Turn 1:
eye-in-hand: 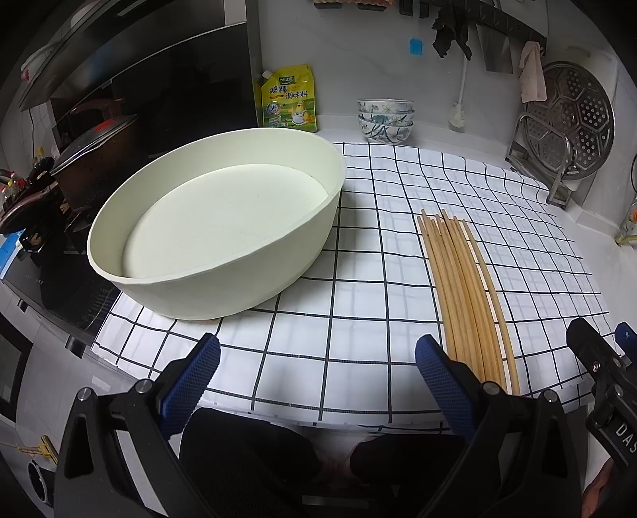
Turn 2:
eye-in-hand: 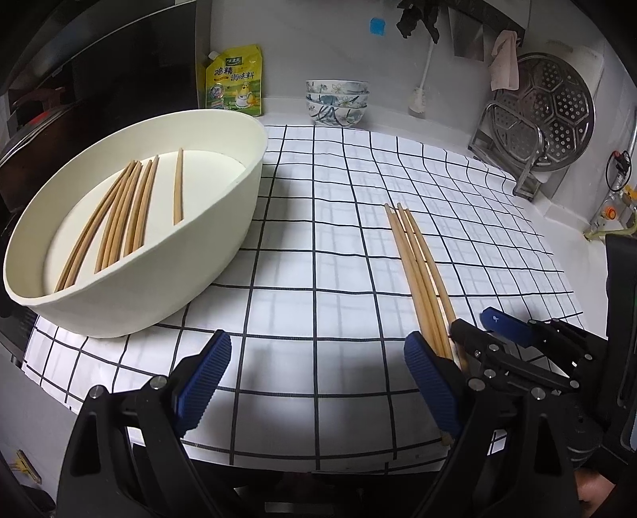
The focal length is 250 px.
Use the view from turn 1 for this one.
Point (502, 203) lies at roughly 327 mm from the camera.
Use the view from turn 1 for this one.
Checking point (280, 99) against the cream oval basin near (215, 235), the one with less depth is the cream oval basin near (215, 235).
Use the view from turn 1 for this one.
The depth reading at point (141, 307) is 200 mm.
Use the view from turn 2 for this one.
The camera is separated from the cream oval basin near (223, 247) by 152 mm.
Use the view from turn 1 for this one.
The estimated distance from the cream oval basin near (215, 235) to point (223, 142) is 181 mm.
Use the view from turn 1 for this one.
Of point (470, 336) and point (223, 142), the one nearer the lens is point (470, 336).
